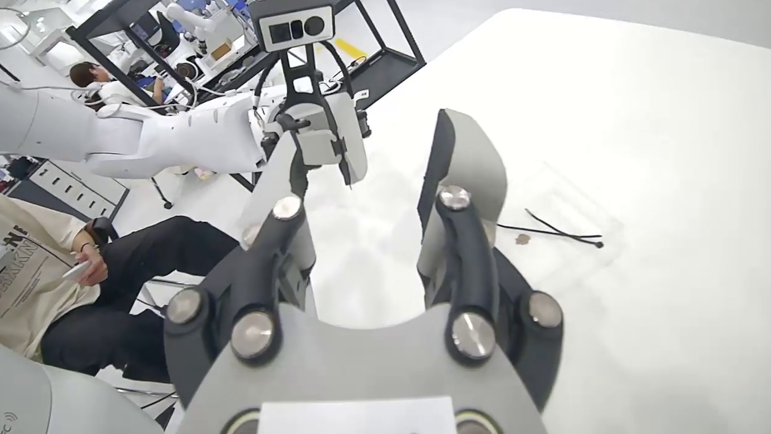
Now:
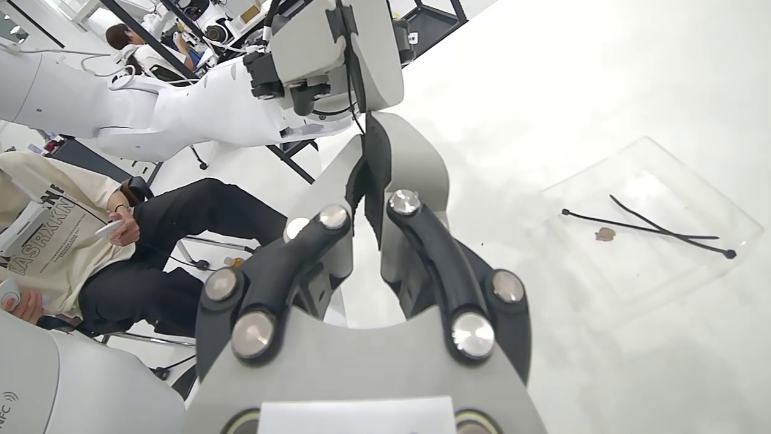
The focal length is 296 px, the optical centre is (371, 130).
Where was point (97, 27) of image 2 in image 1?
[57, 62]
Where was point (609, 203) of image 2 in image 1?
[524, 215]
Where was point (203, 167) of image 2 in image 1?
[167, 206]
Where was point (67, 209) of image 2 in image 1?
[29, 251]
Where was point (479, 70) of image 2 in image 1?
[431, 110]
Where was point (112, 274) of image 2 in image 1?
[77, 319]
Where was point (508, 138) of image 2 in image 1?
hidden
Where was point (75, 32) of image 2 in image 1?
[32, 66]
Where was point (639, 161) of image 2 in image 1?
[547, 181]
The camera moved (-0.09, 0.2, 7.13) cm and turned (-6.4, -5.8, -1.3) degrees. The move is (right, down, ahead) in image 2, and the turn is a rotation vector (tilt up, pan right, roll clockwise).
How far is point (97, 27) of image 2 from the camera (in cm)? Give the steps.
Same point in image 1: (57, 62)
Lens distortion: too large to triangulate
Estimated depth ~ 375.2 cm
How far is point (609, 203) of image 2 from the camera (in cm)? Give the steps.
Same point in image 1: (524, 215)
Lens distortion: too large to triangulate
Estimated depth ~ 23.6 cm
